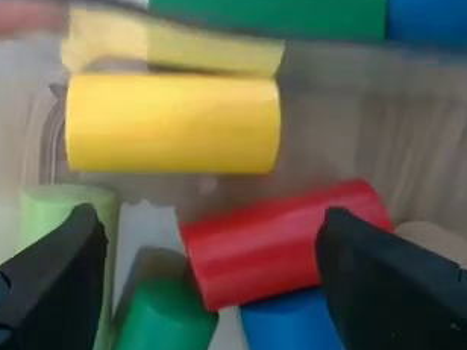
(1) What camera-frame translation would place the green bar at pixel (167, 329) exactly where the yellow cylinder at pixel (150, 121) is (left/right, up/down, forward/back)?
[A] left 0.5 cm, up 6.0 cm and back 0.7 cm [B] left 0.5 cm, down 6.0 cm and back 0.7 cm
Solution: [A] left 0.5 cm, up 6.0 cm and back 0.7 cm
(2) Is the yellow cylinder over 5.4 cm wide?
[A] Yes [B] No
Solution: [B] No
